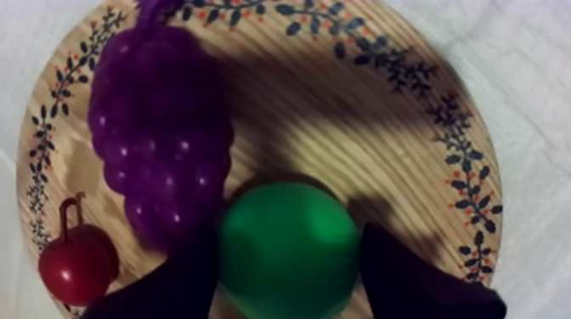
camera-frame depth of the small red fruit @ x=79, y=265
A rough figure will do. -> 16 centimetres.
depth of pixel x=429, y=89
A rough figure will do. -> 14 centimetres.
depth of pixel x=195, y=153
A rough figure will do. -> 13 centimetres.
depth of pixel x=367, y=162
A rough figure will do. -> 16 centimetres.
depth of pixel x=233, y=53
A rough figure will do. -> 15 centimetres.
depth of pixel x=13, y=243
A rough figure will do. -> 22 centimetres.
